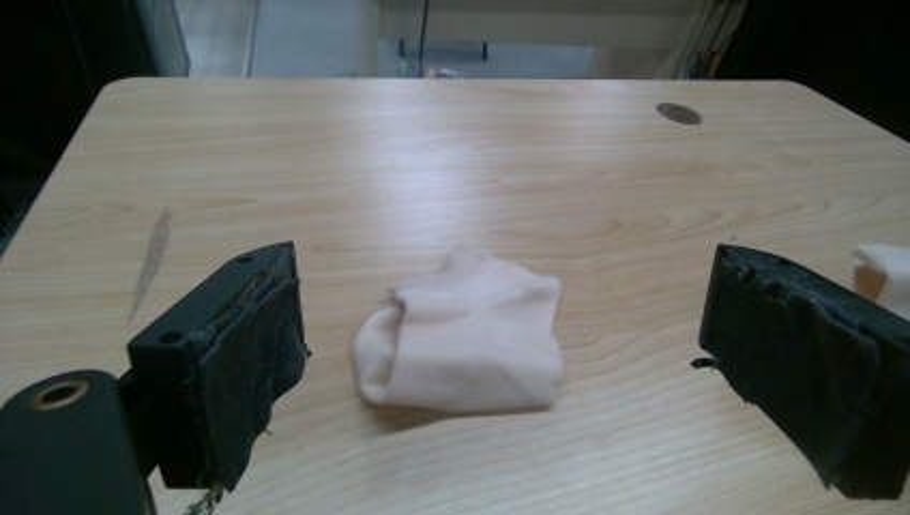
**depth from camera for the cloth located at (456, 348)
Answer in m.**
0.211 m.

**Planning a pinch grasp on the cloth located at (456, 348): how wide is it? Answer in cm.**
10.0 cm.

